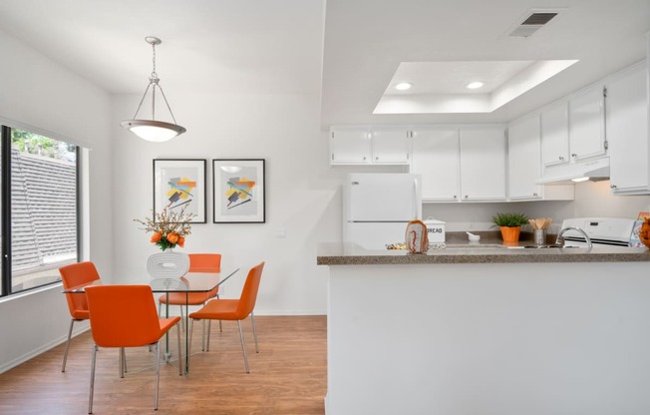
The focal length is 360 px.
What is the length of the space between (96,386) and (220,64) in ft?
9.49

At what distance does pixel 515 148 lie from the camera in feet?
12.7

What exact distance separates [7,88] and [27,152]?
0.55m

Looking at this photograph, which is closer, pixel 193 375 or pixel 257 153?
pixel 193 375

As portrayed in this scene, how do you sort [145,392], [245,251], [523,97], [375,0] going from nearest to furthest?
[375,0] < [145,392] < [523,97] < [245,251]

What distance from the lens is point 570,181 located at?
313cm

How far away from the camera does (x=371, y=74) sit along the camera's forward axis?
2.62 meters

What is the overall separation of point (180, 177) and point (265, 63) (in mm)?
1737

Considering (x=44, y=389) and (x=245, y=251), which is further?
(x=245, y=251)

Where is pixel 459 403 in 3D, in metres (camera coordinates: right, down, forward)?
(0.64, 0.94, 1.73)

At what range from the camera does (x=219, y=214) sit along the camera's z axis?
4.33 meters

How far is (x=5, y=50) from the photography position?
9.59 feet

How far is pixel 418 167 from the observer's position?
4.05m

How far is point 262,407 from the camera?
2.28 meters

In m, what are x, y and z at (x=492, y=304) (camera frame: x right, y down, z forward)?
(0.81, 0.47, 1.73)

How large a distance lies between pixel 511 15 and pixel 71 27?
3.13m

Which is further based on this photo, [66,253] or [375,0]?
[66,253]

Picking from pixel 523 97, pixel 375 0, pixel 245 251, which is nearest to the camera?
pixel 375 0

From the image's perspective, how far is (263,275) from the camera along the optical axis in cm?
439

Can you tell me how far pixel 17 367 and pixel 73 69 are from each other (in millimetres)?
2781

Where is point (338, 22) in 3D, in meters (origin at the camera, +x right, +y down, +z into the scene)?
(0.07, -0.98, 1.91)

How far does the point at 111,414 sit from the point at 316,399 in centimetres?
126

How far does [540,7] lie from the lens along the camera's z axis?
1793mm
